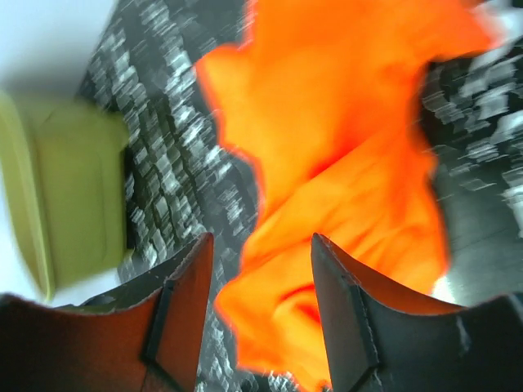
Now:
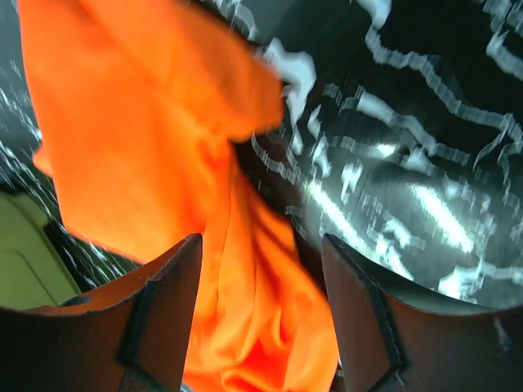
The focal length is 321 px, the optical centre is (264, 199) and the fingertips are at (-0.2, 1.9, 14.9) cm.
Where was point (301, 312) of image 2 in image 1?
[410, 242]
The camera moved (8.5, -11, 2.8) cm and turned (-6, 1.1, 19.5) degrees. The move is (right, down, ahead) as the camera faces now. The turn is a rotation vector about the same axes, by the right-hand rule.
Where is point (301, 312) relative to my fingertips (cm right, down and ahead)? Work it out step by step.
Match in image 1: (410, 242)
Lens distortion: small
With the camera's turn undone = (410, 242) rotated by (6, -1.1, -19.5) degrees = (403, 159)
Parallax in y = 159 - 312 = -153 px
Pixels from centre = 159 - 199 = -40 px
Depth = (focal length * move down - pixels from centre * move ahead) / parallax = (321 * (-11) - (-40) * 2.8) / (-153) = (-3531 - (-112)) / (-153) = -3419 / (-153) = 22.3 cm
Right of the camera = (x - centre x) * depth / focal length = (301 - 264) * 22.3 / 321 = 2.6 cm
Down from the camera = (y - centre y) * depth / focal length = (312 - 199) * 22.3 / 321 = 7.9 cm
From the fingertips = (right, down, depth) - fingertips = (2.6, 7.9, 22.3) - (-0.2, 1.9, 14.9) = (2.8, 6.0, 7.4) cm
Between the fingers? no
